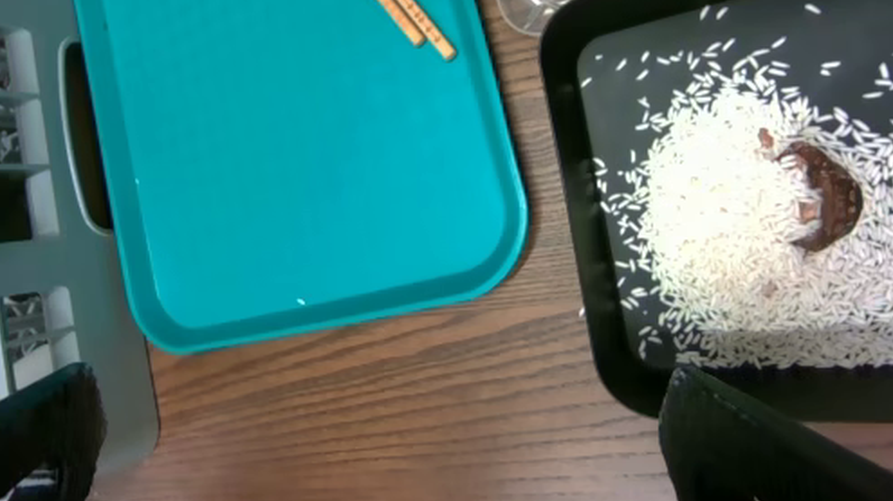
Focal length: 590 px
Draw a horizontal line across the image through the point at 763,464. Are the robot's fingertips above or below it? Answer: above
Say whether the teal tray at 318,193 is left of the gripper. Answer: yes
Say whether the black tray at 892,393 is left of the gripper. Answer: no
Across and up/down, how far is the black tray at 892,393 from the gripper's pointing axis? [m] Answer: 0.205 m to the right; 0.103 m down
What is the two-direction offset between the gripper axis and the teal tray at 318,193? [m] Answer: 0.040 m to the left; 0.089 m down
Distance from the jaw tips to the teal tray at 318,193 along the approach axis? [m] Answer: roughly 0.262 m
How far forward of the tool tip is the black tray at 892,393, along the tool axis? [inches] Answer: roughly 4.2 in
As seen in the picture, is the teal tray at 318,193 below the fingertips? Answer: no
